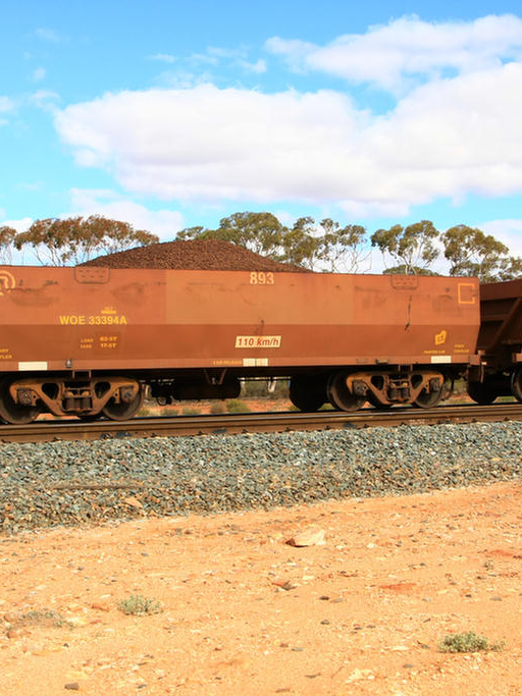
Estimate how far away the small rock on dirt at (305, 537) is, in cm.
698.4
